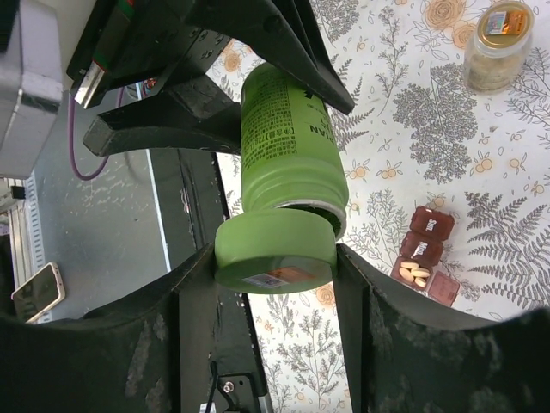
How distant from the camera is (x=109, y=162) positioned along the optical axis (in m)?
0.612

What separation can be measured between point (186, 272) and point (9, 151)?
60 millimetres

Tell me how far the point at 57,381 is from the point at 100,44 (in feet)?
0.395

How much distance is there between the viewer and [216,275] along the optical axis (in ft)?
0.429

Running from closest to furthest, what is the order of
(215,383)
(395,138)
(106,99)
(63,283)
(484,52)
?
(484,52) < (395,138) < (215,383) < (106,99) < (63,283)

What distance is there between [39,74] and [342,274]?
11.1cm

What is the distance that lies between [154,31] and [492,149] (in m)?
0.350

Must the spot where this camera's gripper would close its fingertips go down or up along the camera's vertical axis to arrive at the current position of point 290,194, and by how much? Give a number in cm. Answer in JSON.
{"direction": "up", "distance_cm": 2.6}

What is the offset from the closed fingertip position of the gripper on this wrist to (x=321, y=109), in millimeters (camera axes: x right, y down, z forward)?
(24, -71, 24)

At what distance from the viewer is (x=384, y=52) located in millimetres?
401

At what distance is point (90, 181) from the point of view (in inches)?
25.02

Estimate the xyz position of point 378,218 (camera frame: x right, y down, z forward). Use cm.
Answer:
(11.8, 0.9, 39.7)

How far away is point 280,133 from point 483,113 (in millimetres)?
303

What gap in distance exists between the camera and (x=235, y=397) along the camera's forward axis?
46.1 centimetres

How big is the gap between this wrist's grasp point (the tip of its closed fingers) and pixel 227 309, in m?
0.365

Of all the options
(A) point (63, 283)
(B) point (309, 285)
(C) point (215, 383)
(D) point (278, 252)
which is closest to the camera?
(D) point (278, 252)

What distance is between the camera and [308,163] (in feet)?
0.460

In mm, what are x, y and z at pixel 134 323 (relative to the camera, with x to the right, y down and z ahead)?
(-29, 23, 66)

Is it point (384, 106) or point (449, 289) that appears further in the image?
point (384, 106)

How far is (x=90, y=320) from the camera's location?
0.069m

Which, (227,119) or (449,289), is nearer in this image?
(227,119)

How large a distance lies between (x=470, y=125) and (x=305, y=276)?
0.321m

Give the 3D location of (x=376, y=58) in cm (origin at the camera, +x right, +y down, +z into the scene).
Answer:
(11.9, -18.3, 40.5)

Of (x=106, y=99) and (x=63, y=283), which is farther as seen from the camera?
(x=63, y=283)

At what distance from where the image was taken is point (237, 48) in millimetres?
497

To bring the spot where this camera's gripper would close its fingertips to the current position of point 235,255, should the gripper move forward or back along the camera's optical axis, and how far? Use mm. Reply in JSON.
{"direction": "back", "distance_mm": 30}

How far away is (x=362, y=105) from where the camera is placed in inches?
16.19
